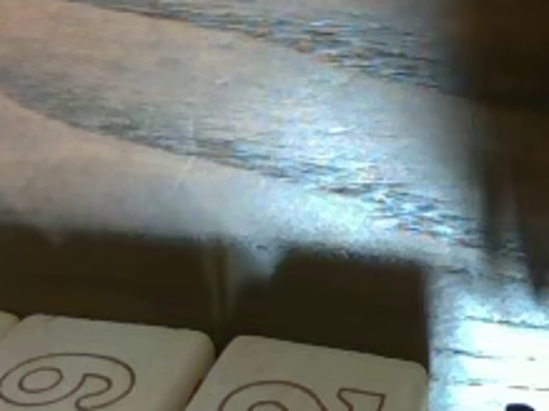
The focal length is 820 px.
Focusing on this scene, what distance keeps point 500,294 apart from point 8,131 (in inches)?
2.74

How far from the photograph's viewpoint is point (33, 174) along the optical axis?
4.79 inches

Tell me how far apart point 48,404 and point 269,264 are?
1.26 inches

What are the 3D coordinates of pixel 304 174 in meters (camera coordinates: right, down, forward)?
(0.004, -0.004, 0.108)

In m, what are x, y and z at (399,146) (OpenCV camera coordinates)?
(0.016, -0.007, 0.102)

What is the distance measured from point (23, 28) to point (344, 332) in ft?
0.19

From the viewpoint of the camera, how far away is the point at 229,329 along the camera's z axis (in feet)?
0.40

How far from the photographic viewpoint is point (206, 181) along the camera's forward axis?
0.11 m

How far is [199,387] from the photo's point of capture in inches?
4.59

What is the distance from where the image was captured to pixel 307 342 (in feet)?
0.39

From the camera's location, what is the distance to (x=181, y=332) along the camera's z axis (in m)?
0.12

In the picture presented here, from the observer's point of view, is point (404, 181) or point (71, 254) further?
point (71, 254)

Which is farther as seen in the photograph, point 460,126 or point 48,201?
point 48,201

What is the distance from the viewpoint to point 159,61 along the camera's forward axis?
107mm

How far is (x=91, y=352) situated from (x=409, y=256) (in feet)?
0.15

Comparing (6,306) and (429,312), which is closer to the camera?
(429,312)

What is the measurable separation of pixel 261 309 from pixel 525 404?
4.0 cm

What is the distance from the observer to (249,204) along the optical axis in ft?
0.37

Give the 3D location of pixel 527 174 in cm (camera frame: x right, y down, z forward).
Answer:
(3.1, -0.4, 9.7)

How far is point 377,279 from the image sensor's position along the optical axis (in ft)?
0.36

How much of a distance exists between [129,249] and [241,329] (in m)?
0.02
